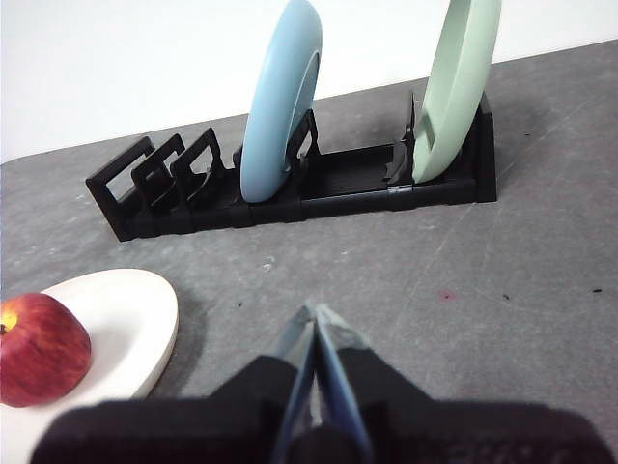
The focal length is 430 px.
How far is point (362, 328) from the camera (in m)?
0.294
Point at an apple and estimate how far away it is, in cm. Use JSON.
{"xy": [39, 349], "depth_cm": 27.7}
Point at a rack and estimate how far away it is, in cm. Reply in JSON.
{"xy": [319, 188], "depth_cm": 47.1}
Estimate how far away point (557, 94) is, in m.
0.530
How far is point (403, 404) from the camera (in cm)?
5.9
